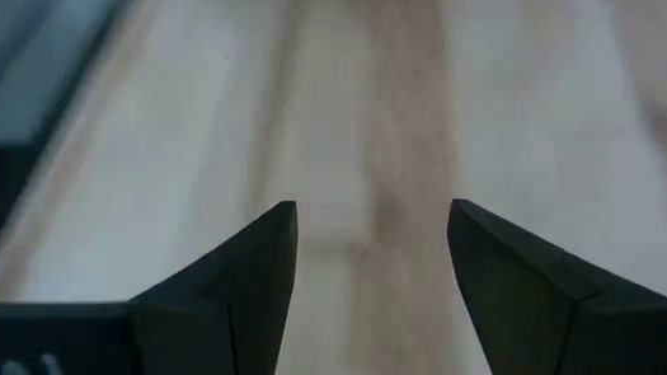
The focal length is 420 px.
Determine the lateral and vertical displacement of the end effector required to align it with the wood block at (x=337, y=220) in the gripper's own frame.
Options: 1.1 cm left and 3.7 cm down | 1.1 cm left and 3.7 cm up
1.1 cm left and 3.7 cm down
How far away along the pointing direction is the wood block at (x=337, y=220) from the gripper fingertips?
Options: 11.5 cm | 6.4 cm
6.4 cm
